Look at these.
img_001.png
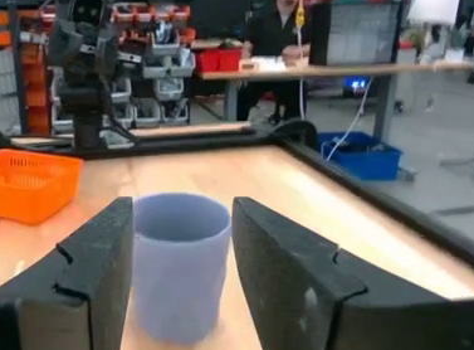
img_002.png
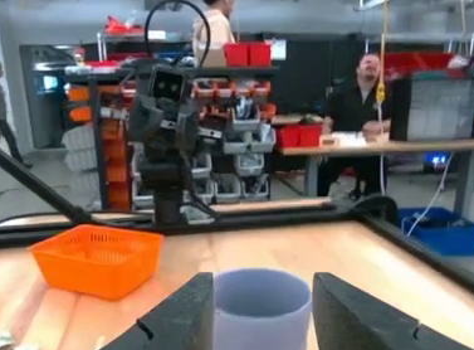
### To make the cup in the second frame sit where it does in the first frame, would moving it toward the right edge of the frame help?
No.

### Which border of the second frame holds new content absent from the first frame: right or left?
Left.

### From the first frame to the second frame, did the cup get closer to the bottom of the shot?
Yes.

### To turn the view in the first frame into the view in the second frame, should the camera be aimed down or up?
Up.

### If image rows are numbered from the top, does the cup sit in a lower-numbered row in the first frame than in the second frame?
Yes.

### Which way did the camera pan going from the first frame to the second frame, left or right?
Left.

